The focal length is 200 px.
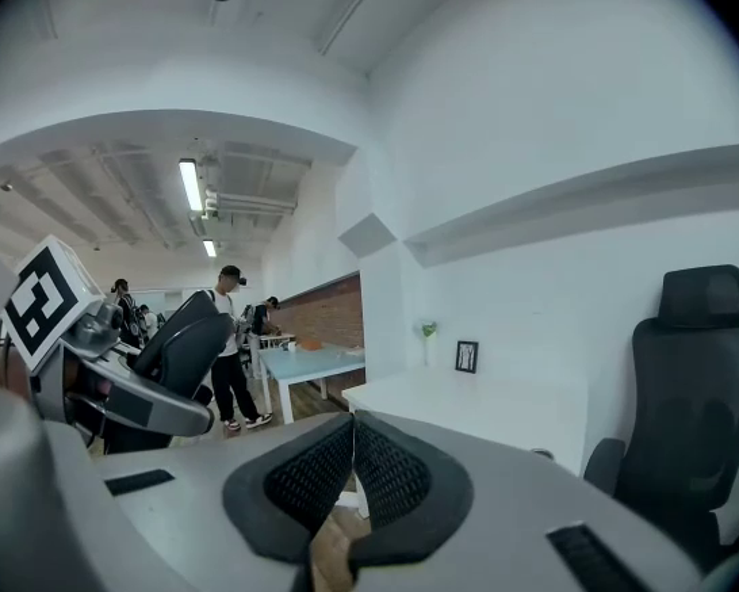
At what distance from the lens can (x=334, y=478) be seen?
7.5 cm

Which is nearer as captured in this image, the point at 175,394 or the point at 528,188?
the point at 175,394

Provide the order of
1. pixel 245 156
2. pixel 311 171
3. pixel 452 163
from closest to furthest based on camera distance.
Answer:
pixel 452 163 → pixel 245 156 → pixel 311 171

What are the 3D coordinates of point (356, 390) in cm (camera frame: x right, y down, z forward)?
(-5.2, 39.5, 79.8)

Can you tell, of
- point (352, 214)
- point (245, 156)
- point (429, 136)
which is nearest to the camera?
point (429, 136)

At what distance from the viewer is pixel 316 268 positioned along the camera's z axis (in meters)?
2.205

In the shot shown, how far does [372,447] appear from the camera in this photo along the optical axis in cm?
8.2

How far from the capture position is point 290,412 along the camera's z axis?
42.47 inches

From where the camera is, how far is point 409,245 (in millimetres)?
1147

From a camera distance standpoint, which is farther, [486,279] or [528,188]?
[486,279]

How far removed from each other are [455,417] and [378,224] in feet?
3.138

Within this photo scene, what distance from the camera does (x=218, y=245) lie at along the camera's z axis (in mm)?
4308

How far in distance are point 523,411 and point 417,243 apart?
37.74 inches

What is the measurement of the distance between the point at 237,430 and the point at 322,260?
75.94 inches

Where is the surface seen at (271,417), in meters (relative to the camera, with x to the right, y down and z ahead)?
(-1.026, 1.274, 1.797)

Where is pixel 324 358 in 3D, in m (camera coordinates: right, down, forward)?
(-0.358, 0.492, 1.544)

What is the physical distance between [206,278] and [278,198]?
309.3cm

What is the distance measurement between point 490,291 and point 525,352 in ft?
1.018

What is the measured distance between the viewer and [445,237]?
3.496 feet

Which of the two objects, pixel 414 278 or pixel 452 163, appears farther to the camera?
pixel 414 278

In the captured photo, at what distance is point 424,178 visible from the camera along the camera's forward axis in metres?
0.965

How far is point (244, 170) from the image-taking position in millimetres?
2289

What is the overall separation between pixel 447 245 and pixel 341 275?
3.158 feet
